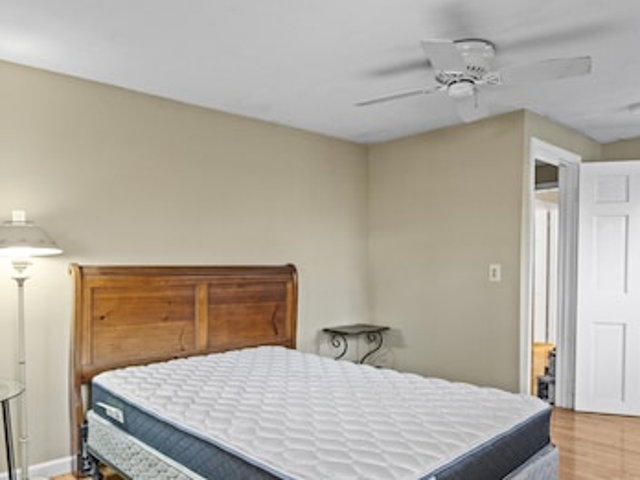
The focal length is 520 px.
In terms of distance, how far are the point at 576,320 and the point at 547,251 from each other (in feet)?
8.70

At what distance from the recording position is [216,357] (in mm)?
3461

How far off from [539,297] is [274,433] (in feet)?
19.3

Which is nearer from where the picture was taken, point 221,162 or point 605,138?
point 221,162

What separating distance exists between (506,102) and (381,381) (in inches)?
85.6

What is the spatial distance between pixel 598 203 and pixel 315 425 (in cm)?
354

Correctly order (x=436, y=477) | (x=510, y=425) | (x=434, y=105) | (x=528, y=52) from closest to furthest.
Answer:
(x=436, y=477) < (x=510, y=425) < (x=528, y=52) < (x=434, y=105)

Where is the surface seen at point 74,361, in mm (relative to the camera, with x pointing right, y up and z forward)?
(-1477, -730, 2986)

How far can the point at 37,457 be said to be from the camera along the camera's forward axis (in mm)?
2853

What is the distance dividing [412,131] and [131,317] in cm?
279

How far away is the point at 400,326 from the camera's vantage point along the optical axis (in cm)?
477

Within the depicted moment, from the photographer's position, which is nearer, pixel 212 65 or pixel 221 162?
pixel 212 65

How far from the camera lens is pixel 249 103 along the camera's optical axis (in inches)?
147

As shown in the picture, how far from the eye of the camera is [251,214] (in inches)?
162

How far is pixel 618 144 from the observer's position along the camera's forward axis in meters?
5.04

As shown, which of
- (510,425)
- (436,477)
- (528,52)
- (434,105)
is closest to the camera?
(436,477)

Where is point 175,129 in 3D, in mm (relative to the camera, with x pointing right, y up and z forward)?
(-1012, 759, 3610)

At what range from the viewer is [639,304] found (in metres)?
4.44

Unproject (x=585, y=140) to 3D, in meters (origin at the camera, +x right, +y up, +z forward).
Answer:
(2.31, 0.85, 4.88)

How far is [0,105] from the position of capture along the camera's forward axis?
280cm

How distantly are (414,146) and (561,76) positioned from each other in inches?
87.0

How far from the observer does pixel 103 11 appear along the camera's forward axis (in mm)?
2321

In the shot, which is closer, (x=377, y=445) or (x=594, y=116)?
(x=377, y=445)
